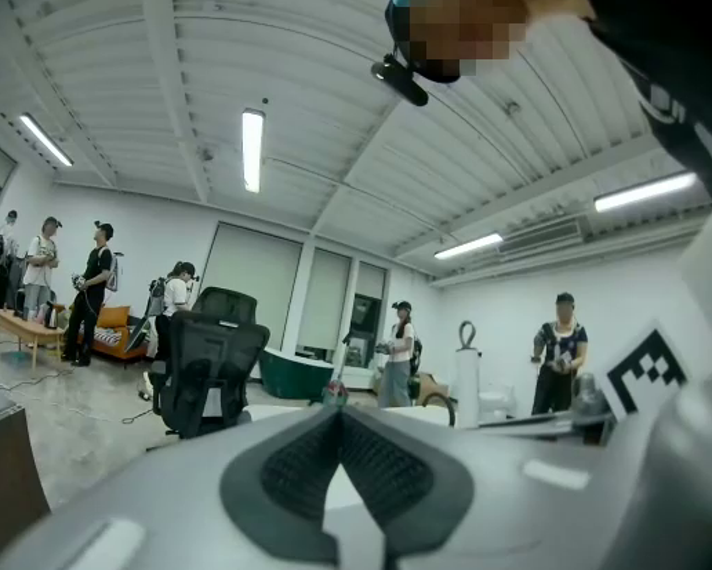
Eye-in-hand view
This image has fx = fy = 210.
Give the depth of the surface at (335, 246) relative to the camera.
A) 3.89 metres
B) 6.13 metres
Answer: A) 3.89 metres
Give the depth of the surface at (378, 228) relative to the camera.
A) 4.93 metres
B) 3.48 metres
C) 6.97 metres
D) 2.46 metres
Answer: B) 3.48 metres
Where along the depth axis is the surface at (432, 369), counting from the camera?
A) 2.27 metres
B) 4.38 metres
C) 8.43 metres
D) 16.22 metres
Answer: B) 4.38 metres
